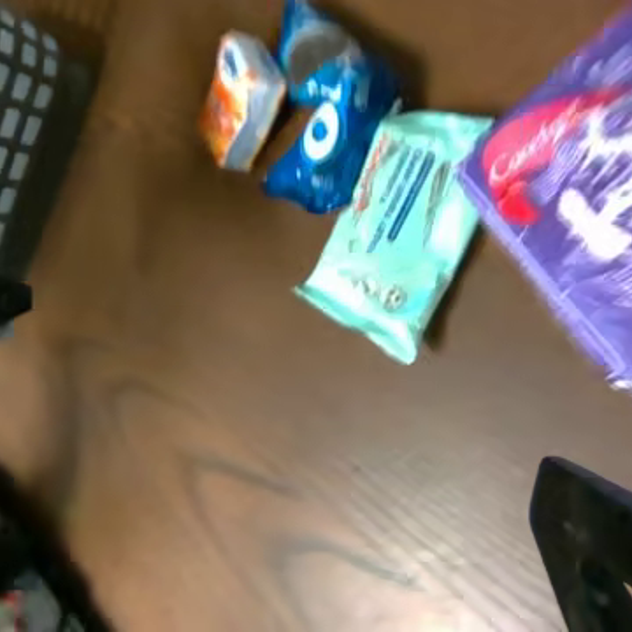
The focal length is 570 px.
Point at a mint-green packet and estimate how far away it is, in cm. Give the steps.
Position in the image: (376, 283)
Opposite edges: (353, 329), (461, 115)
Span in pixels = √((461 - 353)² + (329 - 115)²) = 240 px
Actual span ≈ 12.2 cm
Distance = focal length × actual span / span in pixels = 570 × 12.2 / 240 = 29.0 cm
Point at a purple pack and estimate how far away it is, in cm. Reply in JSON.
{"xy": [631, 176], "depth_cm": 19.8}
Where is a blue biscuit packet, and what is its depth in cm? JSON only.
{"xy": [341, 81], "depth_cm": 30.1}
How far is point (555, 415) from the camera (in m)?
0.262
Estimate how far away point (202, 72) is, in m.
0.457
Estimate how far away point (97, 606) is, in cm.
47.8
